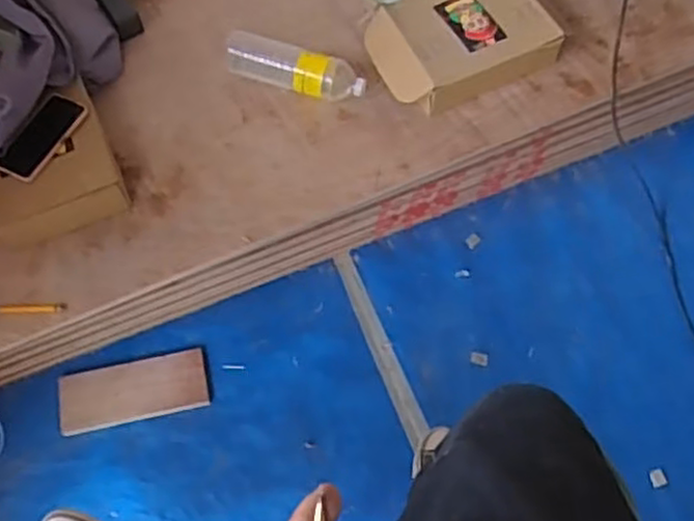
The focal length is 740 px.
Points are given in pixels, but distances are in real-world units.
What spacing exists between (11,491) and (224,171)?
63.9cm

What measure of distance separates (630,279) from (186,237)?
2.604ft

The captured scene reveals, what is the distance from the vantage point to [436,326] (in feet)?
4.45

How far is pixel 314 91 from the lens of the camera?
4.097 ft

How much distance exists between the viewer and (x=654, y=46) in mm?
1342

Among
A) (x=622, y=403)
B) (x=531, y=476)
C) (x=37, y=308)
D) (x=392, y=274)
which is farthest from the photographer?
(x=392, y=274)

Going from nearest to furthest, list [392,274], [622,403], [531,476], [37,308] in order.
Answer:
1. [531,476]
2. [37,308]
3. [622,403]
4. [392,274]

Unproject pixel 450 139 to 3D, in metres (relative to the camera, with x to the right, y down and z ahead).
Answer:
(0.175, -0.204, 1.264)

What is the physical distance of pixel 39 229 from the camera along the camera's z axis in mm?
1148

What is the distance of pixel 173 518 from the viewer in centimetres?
119.4

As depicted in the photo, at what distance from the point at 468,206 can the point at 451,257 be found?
0.406 ft

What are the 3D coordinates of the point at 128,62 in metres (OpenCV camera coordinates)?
(-0.391, -0.353, 1.312)

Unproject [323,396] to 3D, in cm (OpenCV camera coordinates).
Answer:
(-4.2, 23.7, 128.9)

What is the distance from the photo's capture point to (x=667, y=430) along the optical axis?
1244 mm

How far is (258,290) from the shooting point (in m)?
1.37

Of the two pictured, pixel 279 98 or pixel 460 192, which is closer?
pixel 279 98

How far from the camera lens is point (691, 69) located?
1.34 metres

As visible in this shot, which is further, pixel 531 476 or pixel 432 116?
pixel 432 116

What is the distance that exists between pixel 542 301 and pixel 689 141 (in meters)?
0.50

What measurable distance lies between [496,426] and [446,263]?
2.936ft

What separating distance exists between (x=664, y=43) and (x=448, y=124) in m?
0.42

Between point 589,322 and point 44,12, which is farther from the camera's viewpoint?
point 589,322

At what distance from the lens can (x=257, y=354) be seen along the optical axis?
4.324 feet
